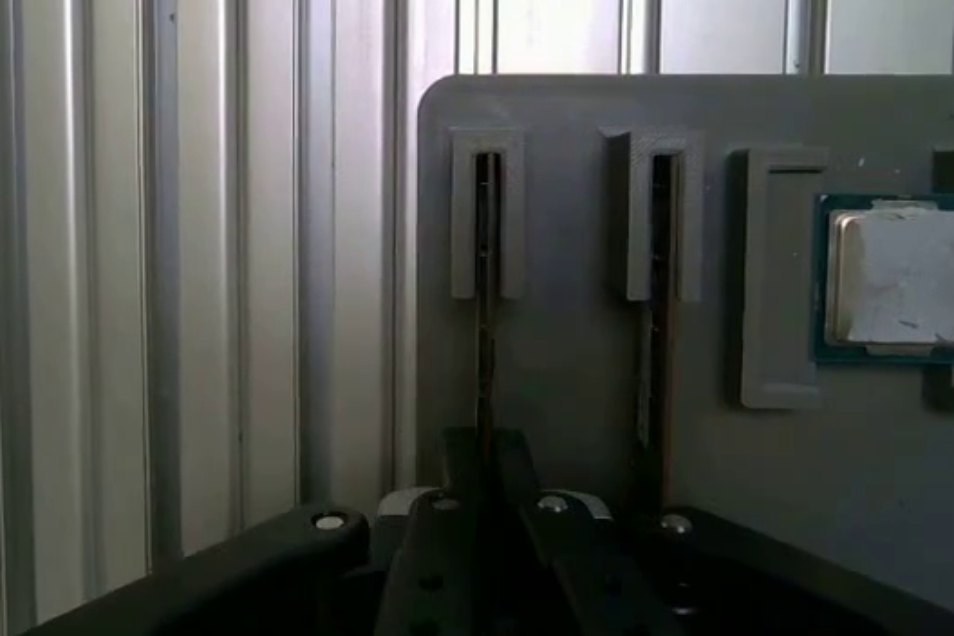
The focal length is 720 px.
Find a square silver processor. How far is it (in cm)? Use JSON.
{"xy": [904, 282], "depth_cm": 15.3}
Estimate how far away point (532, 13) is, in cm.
17.1
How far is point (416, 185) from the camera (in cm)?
17.2
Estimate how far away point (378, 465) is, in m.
0.179
